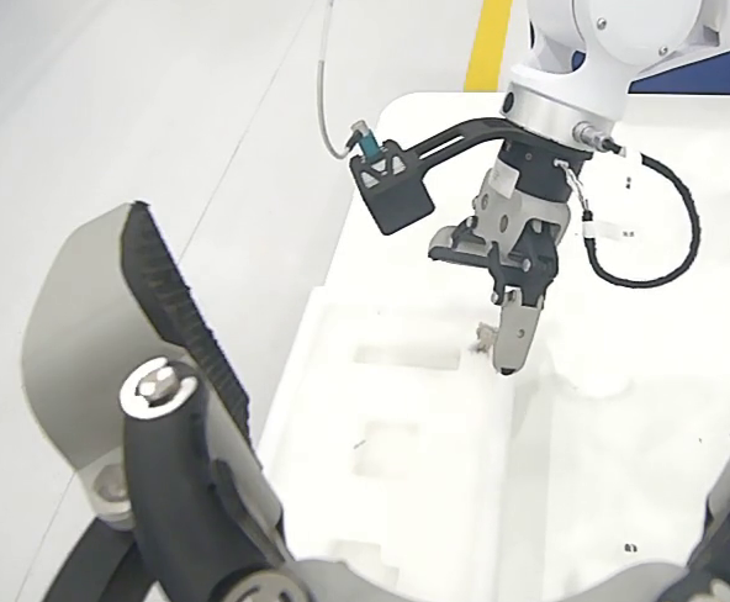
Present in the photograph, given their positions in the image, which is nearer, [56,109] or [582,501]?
[582,501]

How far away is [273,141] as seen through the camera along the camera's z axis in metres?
1.697

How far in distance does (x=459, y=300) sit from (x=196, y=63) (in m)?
1.719

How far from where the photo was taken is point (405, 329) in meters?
0.554

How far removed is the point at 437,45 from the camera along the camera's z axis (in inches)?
69.44

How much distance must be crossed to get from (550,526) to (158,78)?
1.939 m

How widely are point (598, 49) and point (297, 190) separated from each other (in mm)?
1319

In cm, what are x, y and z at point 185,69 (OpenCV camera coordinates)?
(-58.3, -75.0, 197.9)

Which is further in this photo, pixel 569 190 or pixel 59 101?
pixel 59 101

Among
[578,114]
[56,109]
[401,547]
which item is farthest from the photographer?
[56,109]

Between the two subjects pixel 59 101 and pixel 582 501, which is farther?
pixel 59 101

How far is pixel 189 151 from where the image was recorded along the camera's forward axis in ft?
5.758

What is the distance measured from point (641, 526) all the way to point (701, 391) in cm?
12.6

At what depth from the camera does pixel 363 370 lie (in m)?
0.545

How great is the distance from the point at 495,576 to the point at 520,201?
285 millimetres

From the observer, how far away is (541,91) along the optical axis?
32.3 cm

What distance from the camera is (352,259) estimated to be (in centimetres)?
64.8

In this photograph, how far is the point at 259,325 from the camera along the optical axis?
1.384 metres

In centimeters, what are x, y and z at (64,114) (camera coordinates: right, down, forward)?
(-93.8, -59.0, 198.9)

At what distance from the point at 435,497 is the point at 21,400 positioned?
125.0 centimetres

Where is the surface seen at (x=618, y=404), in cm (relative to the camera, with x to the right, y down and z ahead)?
(21.7, 9.2, 49.3)

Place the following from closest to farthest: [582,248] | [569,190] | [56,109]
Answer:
[569,190] → [582,248] → [56,109]

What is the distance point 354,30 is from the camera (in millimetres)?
1897
